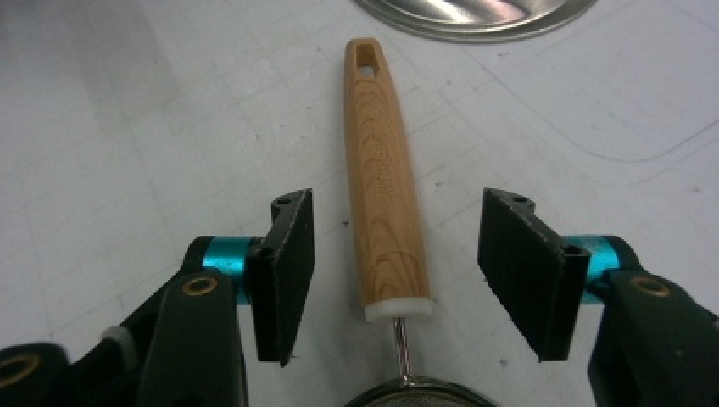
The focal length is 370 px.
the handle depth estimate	12.1 centimetres
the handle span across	2.1 centimetres
